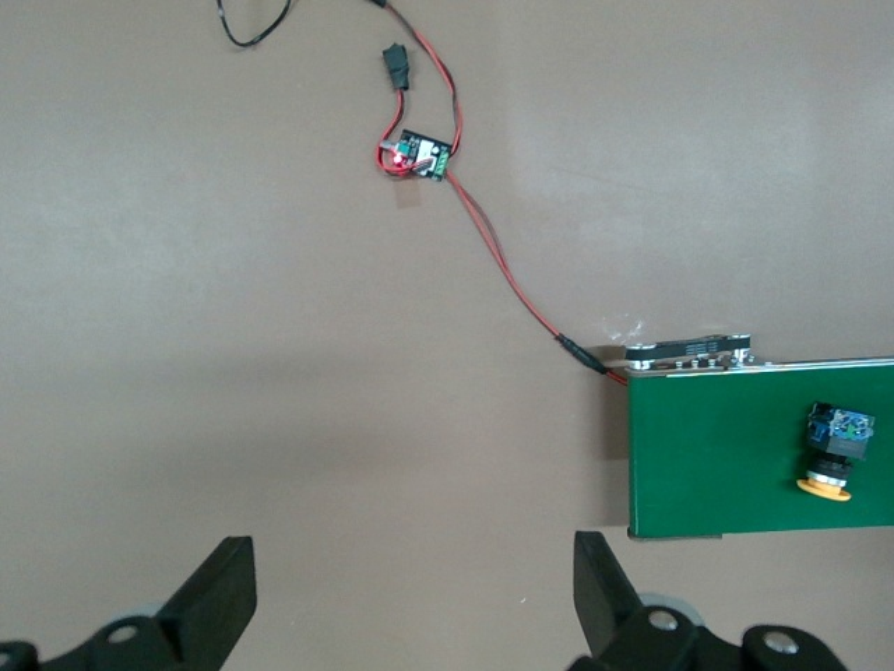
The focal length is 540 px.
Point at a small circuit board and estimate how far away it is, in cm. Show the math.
Position in the image: (416, 147)
Endpoints: (397, 146), (446, 164)
Apparent size = √((446 − 397)² + (164 − 146)²) = 52 px
True size ≈ 4.8 cm
Depth = focal length × true size / apparent size = 540 × 4.8 / 52 = 49.8 cm
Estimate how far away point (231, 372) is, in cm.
54.6
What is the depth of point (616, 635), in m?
0.106
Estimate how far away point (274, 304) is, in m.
0.535
